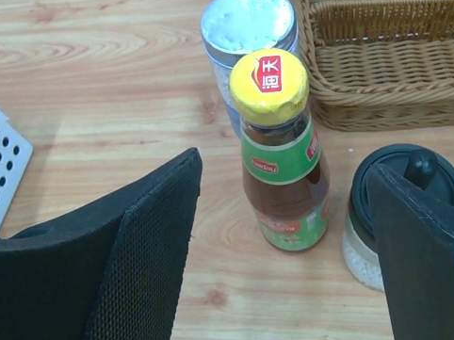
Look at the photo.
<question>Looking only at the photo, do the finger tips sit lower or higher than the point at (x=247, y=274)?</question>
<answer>higher</answer>
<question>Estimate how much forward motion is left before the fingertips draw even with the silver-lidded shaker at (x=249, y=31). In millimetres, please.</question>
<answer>about 109mm</answer>
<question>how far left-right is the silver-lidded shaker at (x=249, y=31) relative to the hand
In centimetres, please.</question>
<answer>2.1cm to the left</answer>
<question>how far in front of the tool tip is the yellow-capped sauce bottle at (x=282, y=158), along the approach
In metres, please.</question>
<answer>about 0.027m</answer>
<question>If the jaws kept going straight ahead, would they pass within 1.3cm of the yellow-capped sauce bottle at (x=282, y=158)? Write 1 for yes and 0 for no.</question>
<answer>0</answer>
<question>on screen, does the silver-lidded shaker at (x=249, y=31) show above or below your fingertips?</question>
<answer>above</answer>
